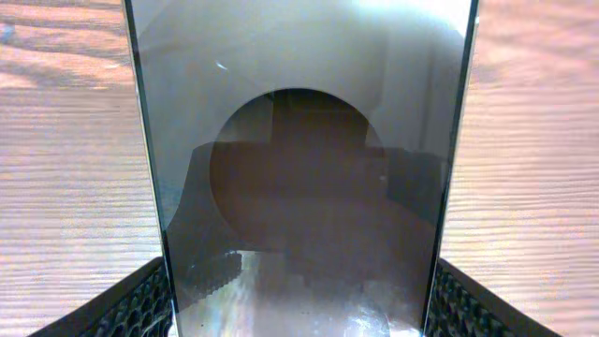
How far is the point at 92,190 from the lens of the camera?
0.155m

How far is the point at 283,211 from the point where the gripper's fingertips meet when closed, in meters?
0.022

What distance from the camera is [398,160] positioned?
0.086 metres

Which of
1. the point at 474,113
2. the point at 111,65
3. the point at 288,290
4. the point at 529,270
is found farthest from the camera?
the point at 529,270

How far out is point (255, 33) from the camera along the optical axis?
7.5 centimetres

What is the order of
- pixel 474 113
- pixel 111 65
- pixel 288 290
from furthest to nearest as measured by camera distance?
pixel 474 113 > pixel 111 65 > pixel 288 290

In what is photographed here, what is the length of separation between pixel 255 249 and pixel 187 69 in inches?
2.14

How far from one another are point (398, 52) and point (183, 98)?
0.057 m

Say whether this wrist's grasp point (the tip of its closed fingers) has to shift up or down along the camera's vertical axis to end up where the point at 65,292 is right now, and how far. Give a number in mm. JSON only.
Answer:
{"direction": "down", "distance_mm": 33}

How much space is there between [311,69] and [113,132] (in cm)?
12.2

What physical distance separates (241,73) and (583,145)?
0.210 meters

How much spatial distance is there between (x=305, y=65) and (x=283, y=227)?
47 millimetres

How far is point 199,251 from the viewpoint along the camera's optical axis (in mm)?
92

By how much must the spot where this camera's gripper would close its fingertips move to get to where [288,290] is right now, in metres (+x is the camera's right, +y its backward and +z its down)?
(-0.003, -0.001, 0.005)

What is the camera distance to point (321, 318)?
0.099m

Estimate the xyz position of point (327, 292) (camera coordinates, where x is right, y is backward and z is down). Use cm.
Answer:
(0.8, -9.7, 3.9)

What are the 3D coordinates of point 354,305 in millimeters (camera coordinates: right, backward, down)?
(17, -98, 44)

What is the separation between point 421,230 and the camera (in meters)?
0.092

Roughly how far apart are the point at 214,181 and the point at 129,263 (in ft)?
0.375

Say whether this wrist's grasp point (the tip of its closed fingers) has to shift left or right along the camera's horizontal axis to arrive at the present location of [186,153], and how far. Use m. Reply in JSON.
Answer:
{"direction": "left", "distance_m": 0.031}

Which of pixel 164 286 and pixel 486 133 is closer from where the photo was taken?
pixel 164 286

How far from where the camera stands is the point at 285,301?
0.097m

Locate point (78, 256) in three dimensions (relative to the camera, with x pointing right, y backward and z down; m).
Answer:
(-0.119, -0.161, 0.046)

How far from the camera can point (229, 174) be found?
86 mm

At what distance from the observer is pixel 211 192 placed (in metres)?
0.087

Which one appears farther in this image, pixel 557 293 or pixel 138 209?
pixel 557 293
